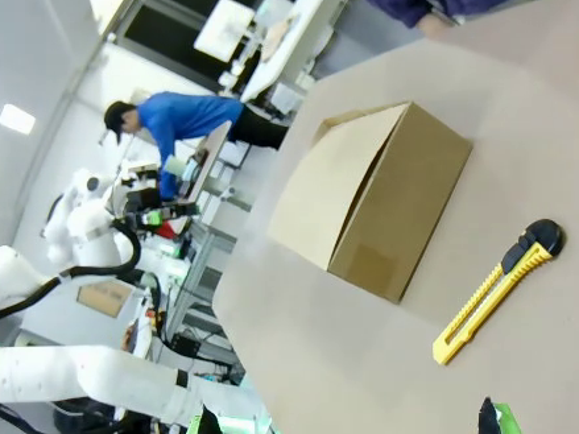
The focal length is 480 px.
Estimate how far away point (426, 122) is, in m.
0.45
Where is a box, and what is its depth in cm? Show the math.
Position in the image: (360, 205)
Edge pixels: (328, 271), (412, 104)
Size in pixels = √((412 − 328)² + (271 − 104)²) = 187 px
Physical size ≈ 18.2 cm
Depth = focal length × physical size ÷ size in pixels = 480 × 18.2 ÷ 187 = 46.7 cm
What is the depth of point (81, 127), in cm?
515.3
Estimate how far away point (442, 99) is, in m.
0.56
